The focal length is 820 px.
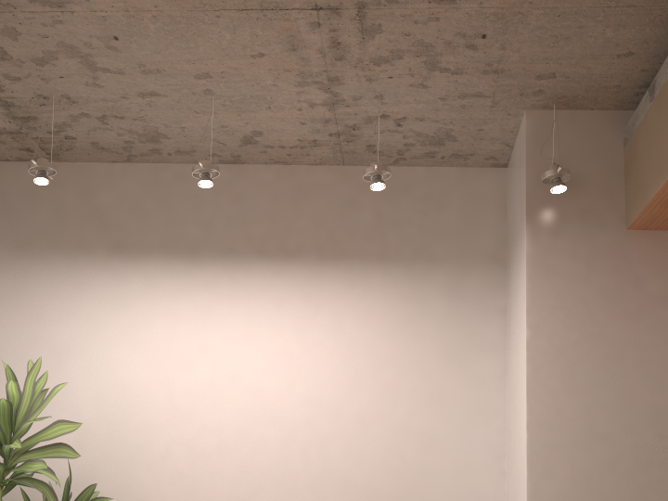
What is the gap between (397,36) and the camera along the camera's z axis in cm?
350

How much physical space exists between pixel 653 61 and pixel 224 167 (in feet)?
7.94

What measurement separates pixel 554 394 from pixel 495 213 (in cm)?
133

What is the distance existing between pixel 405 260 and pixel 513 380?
3.08ft

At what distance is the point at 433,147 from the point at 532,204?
800 mm

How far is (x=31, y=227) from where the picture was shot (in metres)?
4.88

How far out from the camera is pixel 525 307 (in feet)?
12.4

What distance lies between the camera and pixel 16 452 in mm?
3800

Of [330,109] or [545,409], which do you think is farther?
[330,109]

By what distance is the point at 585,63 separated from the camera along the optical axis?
3.63 metres

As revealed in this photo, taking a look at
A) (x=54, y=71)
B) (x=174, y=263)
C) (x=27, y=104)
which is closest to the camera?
(x=54, y=71)

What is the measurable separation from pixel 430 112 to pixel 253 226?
1.26 m

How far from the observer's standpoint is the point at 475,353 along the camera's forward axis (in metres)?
4.44

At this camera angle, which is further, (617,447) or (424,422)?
(424,422)

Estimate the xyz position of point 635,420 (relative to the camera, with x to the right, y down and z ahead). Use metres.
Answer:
(1.33, 0.75, 3.58)

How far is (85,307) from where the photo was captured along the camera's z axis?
15.4 ft

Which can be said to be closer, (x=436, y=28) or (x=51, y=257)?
(x=436, y=28)

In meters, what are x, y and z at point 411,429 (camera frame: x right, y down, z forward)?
(0.41, 0.96, 4.35)

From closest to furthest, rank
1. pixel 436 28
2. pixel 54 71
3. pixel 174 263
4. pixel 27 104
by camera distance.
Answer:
pixel 436 28, pixel 54 71, pixel 27 104, pixel 174 263

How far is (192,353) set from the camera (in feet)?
15.0

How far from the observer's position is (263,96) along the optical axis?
4.07 metres

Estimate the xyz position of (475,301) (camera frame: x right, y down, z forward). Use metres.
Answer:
(0.78, 0.28, 4.53)

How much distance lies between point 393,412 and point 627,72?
204 cm
